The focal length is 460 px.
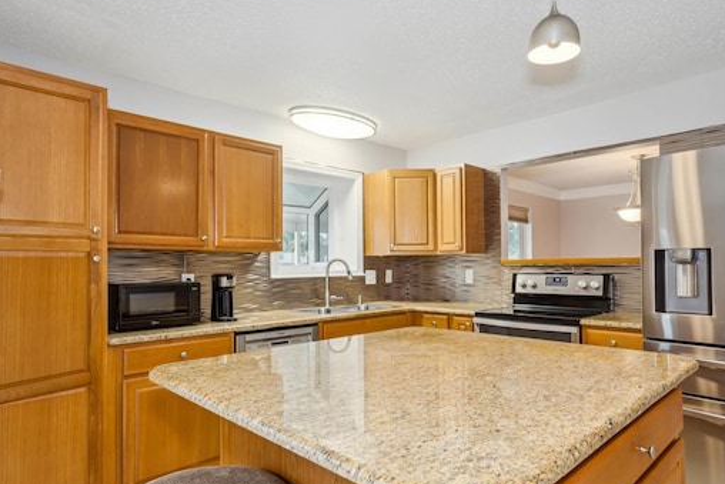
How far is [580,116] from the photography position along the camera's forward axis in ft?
11.0

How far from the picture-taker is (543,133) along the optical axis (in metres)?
3.58

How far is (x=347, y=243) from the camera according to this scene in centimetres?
419

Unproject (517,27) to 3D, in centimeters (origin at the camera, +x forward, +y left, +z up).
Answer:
(224, -76, 104)

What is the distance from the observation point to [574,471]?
0.81m

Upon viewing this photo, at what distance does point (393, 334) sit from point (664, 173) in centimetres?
161

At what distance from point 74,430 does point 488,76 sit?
9.57 ft

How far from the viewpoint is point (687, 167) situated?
217 cm

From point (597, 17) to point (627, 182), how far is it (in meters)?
1.44

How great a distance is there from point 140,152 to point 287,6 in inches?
46.9

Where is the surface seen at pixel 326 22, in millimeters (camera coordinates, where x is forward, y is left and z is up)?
(2226, 169, 1041)

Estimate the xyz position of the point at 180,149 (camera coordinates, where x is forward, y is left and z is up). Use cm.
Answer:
(280, 108, 55)

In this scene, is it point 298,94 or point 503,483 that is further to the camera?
point 298,94

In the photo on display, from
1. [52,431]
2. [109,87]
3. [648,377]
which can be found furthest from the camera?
[109,87]

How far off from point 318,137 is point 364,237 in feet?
3.13

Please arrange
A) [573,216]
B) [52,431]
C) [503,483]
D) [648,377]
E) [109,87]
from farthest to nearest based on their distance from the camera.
[573,216]
[109,87]
[52,431]
[648,377]
[503,483]

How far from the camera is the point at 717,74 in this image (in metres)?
2.69

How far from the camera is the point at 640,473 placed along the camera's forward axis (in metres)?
1.05

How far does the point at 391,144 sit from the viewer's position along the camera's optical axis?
444 cm

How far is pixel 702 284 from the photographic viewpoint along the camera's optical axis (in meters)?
2.11

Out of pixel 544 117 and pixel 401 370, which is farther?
pixel 544 117

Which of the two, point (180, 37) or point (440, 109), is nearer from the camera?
point (180, 37)

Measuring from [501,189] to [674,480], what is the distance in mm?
2863
